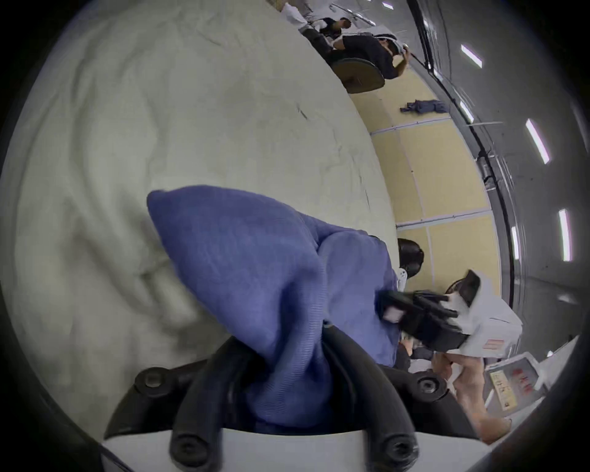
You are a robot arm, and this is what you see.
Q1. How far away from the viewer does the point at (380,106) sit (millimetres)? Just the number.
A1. 1425

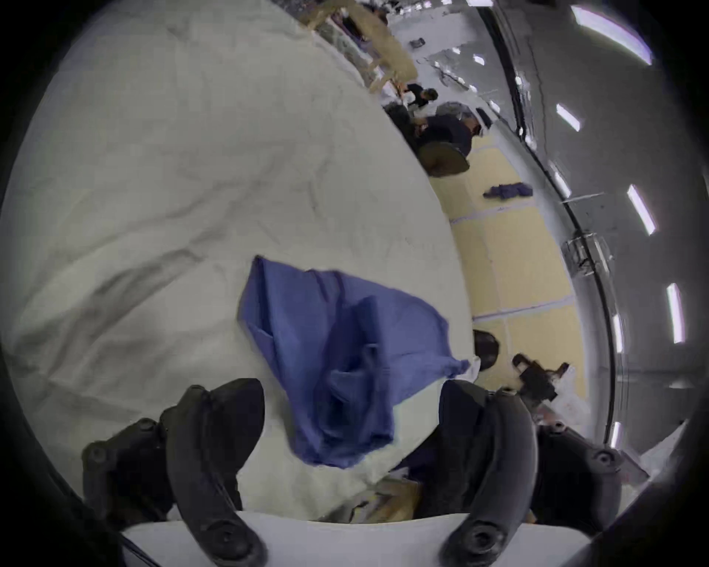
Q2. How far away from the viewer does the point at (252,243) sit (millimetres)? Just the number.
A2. 148

